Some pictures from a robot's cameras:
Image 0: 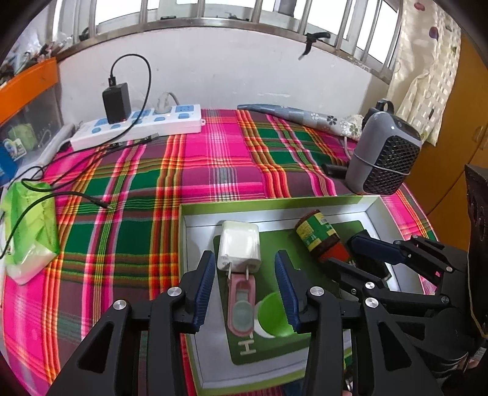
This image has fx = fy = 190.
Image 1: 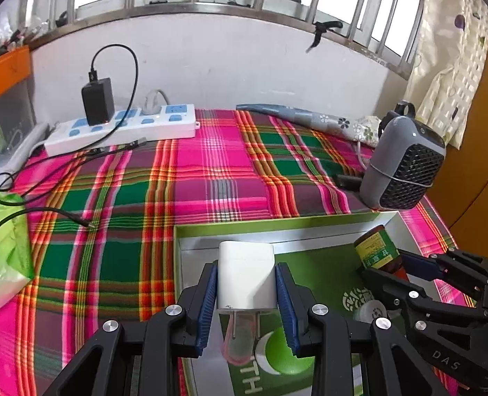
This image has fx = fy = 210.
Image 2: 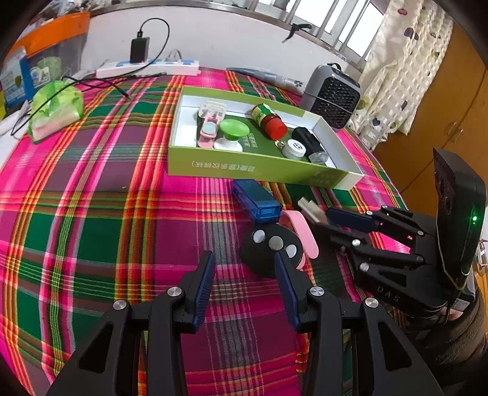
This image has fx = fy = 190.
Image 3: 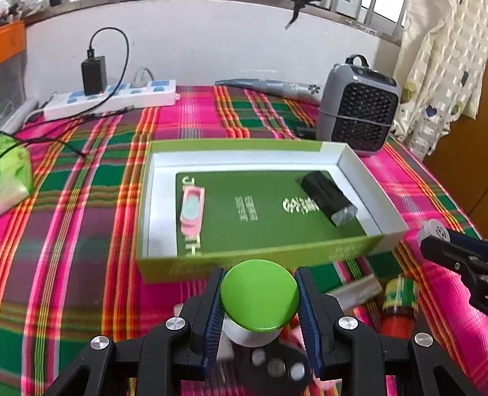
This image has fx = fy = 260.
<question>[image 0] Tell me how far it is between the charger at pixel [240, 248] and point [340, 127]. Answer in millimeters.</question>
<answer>356 mm.</answer>
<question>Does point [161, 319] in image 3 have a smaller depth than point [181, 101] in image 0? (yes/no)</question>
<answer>Yes.</answer>
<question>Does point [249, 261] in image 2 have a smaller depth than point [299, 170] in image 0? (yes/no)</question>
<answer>Yes.</answer>
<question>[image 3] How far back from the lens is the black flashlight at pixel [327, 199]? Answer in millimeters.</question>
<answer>247 mm.</answer>
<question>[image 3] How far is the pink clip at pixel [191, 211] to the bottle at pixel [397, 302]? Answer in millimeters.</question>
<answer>182 mm.</answer>
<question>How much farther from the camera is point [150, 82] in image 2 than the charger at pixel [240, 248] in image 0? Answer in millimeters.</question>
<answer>133 mm.</answer>
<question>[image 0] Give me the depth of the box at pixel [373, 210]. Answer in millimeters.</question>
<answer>210 mm.</answer>
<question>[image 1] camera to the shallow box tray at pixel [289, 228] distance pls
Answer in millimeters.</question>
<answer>176 mm.</answer>
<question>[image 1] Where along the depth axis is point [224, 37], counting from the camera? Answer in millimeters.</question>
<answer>368 mm.</answer>
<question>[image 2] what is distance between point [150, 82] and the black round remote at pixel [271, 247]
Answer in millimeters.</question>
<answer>368 mm.</answer>
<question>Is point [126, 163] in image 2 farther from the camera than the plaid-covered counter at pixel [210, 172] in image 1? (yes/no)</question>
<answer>No.</answer>
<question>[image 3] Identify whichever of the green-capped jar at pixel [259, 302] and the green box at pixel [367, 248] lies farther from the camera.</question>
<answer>The green box.</answer>
